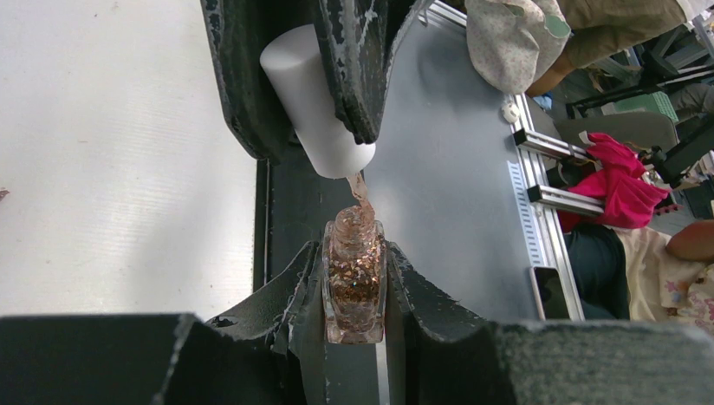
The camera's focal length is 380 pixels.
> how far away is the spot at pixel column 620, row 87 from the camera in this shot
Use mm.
3086 mm
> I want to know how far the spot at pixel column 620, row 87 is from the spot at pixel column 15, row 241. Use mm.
3853 mm
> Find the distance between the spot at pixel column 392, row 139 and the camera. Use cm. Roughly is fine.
58 cm
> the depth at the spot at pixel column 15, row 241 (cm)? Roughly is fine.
31 cm
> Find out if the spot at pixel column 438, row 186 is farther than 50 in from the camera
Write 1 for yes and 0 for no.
0
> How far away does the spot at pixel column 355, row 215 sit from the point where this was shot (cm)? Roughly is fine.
14 cm
